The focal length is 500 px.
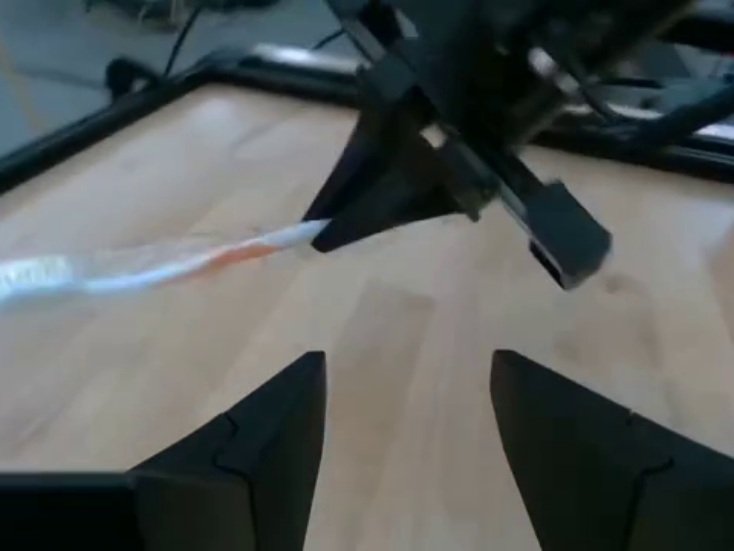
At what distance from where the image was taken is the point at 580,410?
0.247ft

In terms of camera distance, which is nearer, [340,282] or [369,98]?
[369,98]

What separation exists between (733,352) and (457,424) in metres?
0.19

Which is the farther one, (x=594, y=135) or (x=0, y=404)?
(x=594, y=135)

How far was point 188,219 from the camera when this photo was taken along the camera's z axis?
1.237 feet

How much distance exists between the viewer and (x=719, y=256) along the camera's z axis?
39.1 centimetres

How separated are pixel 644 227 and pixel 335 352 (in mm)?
297

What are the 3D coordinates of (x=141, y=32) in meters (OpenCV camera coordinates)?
(-1.699, -1.824, 3.689)

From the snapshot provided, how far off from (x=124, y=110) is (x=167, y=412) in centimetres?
37.2

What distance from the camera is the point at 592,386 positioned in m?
0.28

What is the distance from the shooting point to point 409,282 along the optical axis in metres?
0.34

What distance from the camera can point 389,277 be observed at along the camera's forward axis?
34.1 cm

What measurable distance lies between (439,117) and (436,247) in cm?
17.3

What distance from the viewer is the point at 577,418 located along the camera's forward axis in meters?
0.07

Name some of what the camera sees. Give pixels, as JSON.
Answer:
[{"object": "clear wrapper", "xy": [129, 274]}]

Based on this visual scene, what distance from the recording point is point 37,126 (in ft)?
7.92

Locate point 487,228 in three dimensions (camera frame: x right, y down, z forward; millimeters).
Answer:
(96, -37, 398)

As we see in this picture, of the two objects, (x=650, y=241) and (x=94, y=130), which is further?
(x=94, y=130)
